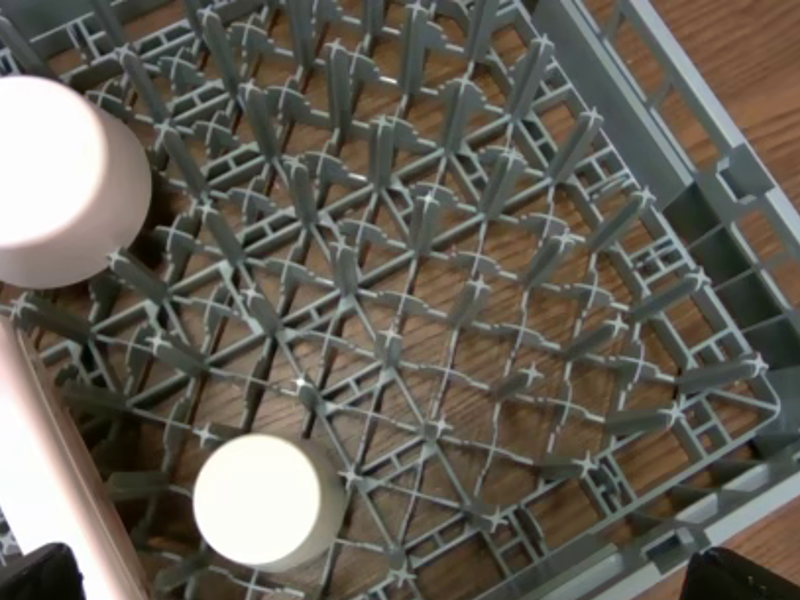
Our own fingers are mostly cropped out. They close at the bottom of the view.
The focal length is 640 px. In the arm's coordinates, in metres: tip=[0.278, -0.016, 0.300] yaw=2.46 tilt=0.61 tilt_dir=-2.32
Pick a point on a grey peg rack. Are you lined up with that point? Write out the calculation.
Grey peg rack: pixel (783, 313)
Going straight down, the gripper lands at: (362, 495)
Error right in the picture ≈ 0.238 m
Error up in the picture ≈ 0.103 m
Picture right, in the arm's axes = (cos(yaw), sin(yaw)) = (cos(2.46), sin(2.46)) = (-0.777, 0.630)
Picture up, in the arm's axes = (-sin(yaw), cos(yaw)) = (-0.630, -0.777)
Move = error right × picture right + error up × picture up = 0.238 × (-0.777, 0.630) + 0.103 × (-0.630, -0.777) = (-0.250, 0.070) m
Target = tip + move = (0.278, -0.016) + (-0.250, 0.070) = (0.028, 0.054) m
Distance to move = √((-0.250)² + 0.070²) = 0.260 m
Lined up (within 0.02 m)? 0.260 ≥ 0.02, so no
